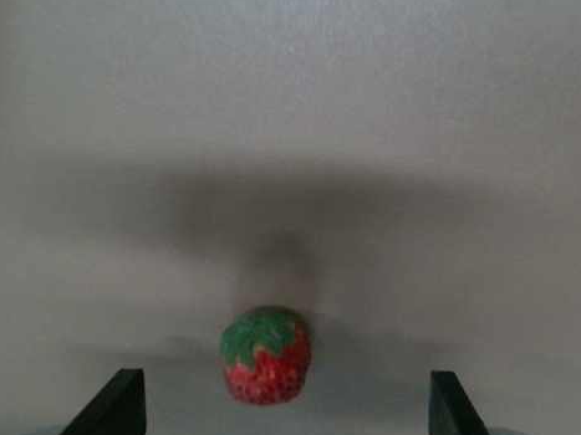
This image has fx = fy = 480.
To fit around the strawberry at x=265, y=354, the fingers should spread 1.2 in.
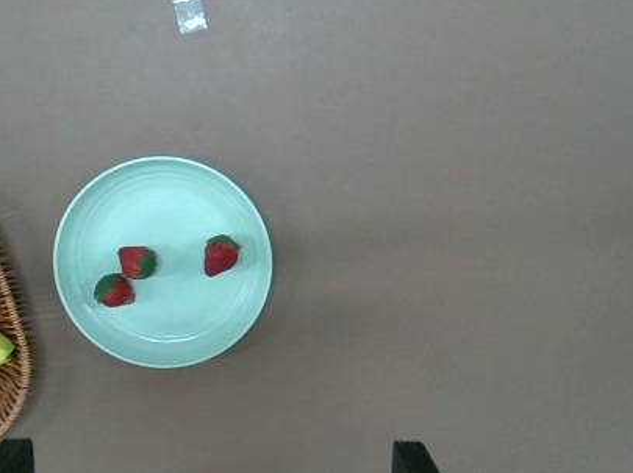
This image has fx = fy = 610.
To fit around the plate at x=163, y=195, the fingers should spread 7.8 in.
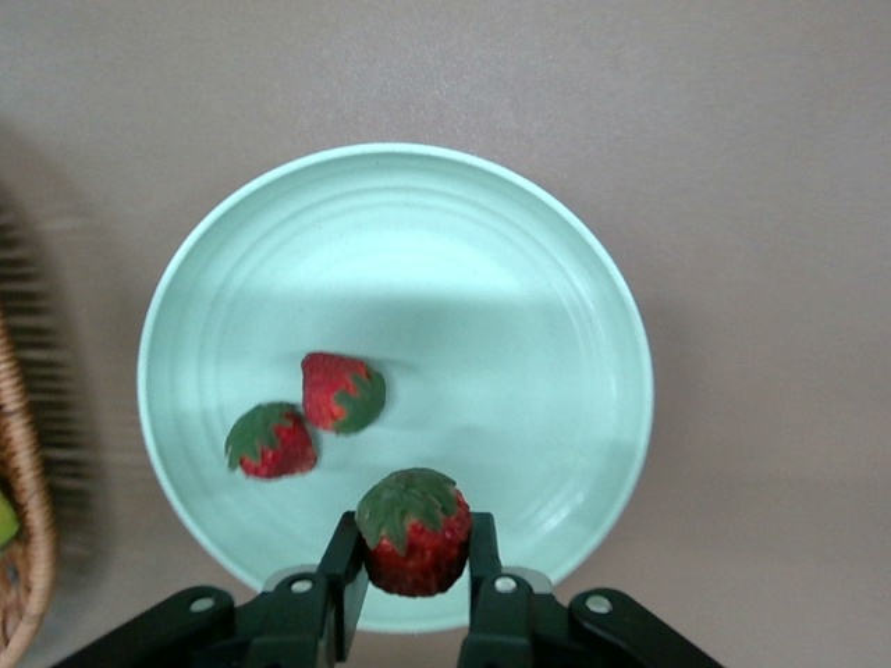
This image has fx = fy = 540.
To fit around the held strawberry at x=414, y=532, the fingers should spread 1.1 in.
